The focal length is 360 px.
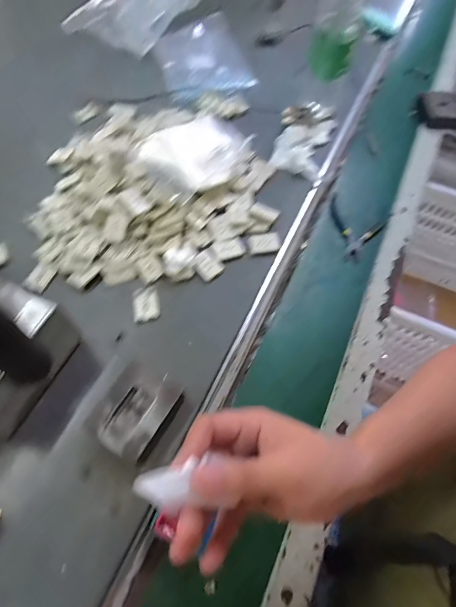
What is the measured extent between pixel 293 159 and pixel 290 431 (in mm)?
425

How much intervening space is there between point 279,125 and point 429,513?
538mm

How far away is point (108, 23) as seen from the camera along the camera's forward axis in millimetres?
647

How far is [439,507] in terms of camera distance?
0.322 m

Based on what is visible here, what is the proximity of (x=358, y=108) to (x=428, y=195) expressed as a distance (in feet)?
1.024

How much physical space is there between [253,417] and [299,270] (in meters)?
0.313

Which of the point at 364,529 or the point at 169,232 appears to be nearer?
the point at 364,529

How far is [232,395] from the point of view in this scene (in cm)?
43.4

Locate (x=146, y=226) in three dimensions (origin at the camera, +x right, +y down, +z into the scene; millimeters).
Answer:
(-106, -101, 467)

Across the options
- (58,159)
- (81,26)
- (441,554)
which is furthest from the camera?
(81,26)

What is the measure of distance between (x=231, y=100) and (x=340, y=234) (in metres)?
0.296

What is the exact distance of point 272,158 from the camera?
566 mm

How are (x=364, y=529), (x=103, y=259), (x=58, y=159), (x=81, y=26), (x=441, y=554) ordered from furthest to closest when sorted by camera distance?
(x=81, y=26), (x=58, y=159), (x=103, y=259), (x=364, y=529), (x=441, y=554)

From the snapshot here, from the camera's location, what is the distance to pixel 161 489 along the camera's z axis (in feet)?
0.632

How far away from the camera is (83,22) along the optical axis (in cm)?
66.5

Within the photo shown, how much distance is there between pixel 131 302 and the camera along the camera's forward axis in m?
0.428

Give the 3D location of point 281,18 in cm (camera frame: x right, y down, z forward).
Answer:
(10.7, -57.3, 71.7)

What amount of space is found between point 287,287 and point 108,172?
291 mm

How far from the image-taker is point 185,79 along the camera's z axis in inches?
24.77

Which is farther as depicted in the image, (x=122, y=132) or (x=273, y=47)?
(x=273, y=47)

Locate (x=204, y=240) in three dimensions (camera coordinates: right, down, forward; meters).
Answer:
(-0.032, -0.083, 0.474)

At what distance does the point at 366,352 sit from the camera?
0.448 metres

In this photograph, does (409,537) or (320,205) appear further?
(320,205)
